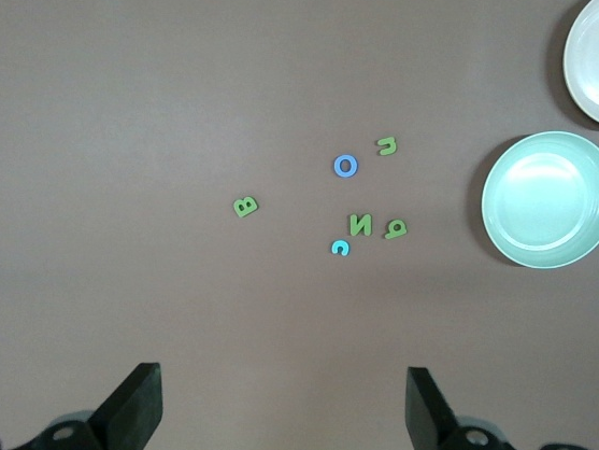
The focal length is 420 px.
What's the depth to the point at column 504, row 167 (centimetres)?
59.5 cm.

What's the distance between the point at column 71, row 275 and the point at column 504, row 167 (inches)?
26.2 in.

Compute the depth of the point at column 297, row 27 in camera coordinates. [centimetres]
59.0 cm.

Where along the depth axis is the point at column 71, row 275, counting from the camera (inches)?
25.2 in.

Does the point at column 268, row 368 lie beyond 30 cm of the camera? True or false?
True.

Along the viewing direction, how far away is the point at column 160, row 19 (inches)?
23.3 in.

